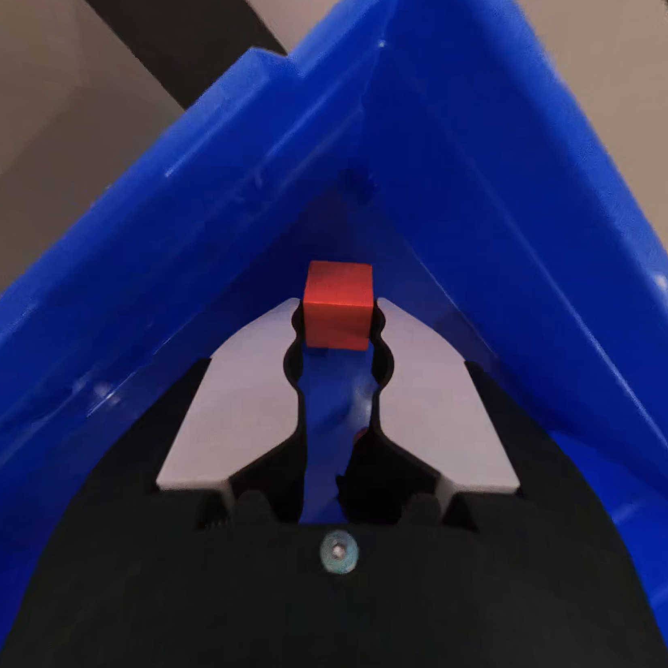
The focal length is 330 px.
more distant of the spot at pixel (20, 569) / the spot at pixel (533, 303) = spot at pixel (20, 569)
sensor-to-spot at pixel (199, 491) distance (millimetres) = 63
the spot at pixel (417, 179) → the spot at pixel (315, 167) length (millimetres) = 34
